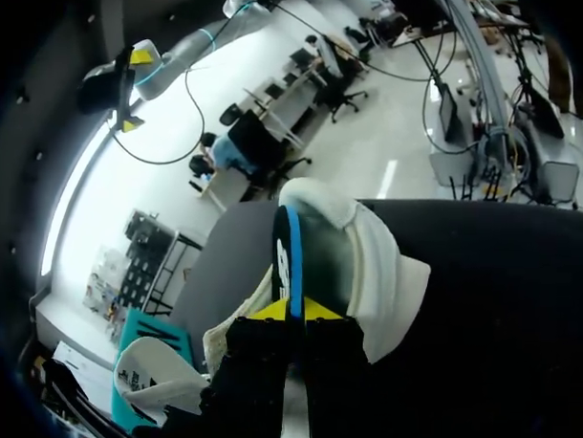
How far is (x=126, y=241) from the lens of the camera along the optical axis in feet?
6.58

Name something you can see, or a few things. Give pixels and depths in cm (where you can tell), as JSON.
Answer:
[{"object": "insole", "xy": [288, 251]}, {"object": "shoe", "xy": [378, 265], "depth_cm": 9.6}]

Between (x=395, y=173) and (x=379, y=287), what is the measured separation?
4.556 ft

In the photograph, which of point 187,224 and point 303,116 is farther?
point 303,116

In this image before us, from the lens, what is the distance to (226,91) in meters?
2.70

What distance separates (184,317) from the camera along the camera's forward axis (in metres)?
0.46

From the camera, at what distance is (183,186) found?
2.53 m

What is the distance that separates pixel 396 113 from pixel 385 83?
1055 mm

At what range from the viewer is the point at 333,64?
2.00m

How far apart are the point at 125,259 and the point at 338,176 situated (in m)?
2.70

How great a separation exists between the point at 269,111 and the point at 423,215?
114.33 inches

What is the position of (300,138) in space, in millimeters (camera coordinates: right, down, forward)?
(141, -1305, 3081)

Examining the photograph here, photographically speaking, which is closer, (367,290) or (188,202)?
(367,290)

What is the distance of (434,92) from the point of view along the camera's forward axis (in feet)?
4.35

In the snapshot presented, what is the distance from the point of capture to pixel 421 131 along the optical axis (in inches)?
49.22

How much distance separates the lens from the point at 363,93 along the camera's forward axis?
88.52 inches

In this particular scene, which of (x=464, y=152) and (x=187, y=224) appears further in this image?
(x=187, y=224)

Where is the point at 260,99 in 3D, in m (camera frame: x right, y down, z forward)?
(-0.523, -1.965, 2.897)
